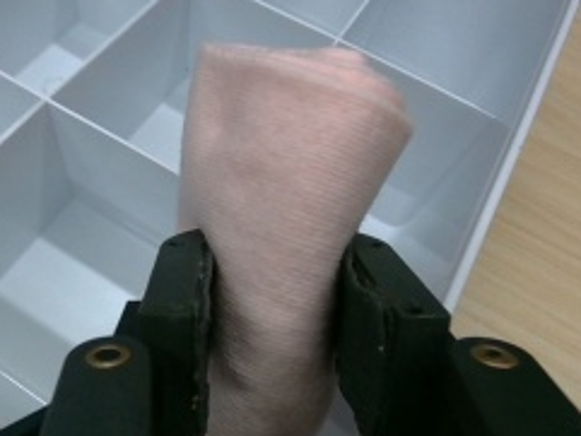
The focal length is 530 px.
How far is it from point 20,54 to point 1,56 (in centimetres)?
1.0

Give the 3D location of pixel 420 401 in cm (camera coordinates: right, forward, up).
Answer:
(1.8, 7.3, -2.5)

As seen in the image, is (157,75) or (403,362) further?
(157,75)

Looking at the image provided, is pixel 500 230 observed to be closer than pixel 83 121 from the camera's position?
No

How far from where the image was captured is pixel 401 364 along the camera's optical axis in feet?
0.24

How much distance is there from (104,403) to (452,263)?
98mm

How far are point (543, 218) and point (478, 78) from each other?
0.07m

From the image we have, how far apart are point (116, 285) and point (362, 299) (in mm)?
127

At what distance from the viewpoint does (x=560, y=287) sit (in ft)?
0.74

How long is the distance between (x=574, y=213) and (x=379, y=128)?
201 mm

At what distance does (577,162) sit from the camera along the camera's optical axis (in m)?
0.27

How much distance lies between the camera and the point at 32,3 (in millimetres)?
209

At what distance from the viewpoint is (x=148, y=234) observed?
0.19 m

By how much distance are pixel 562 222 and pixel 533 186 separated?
20mm

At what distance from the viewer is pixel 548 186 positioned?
0.25m

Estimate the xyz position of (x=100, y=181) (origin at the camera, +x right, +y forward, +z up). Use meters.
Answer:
(-0.065, 0.173, 0.012)

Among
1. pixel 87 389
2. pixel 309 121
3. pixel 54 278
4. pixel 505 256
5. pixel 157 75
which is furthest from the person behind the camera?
pixel 505 256

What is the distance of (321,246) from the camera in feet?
0.28

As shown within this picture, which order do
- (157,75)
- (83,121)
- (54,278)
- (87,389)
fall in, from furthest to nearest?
(157,75) > (54,278) > (83,121) > (87,389)

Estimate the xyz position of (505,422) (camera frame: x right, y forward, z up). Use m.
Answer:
(0.022, 0.057, -0.021)

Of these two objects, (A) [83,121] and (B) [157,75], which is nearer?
(A) [83,121]

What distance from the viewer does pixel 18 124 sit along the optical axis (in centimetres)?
14.4

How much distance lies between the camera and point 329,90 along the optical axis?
0.264 feet
